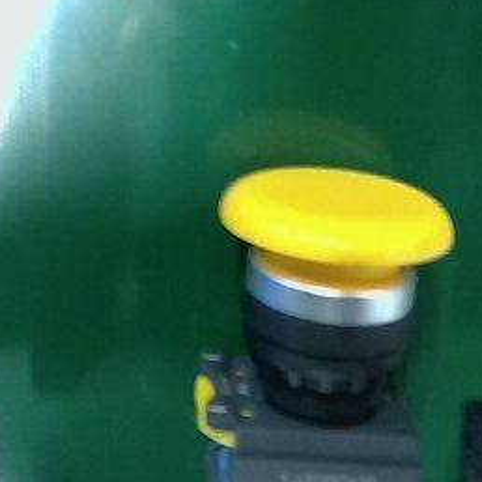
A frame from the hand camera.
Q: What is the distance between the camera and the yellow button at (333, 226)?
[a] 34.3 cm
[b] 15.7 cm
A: [b]
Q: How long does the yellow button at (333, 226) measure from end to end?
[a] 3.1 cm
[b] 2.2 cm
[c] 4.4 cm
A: [c]
